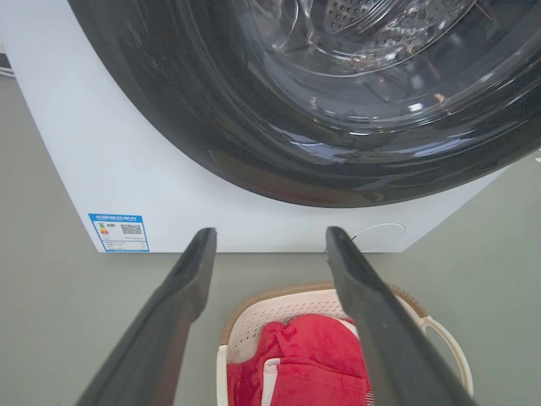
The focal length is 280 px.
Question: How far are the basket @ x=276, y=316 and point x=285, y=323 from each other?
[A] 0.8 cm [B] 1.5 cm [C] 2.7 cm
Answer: [C]

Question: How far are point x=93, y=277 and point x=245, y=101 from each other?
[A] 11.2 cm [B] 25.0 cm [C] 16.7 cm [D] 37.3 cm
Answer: [D]

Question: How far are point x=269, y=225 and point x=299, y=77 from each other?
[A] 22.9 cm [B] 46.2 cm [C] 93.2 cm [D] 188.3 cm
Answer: [A]

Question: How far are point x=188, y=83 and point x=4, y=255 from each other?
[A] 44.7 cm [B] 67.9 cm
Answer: [A]

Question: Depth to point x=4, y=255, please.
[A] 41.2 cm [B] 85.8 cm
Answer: [A]

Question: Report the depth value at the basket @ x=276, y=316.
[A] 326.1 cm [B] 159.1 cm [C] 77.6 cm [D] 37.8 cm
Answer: [D]

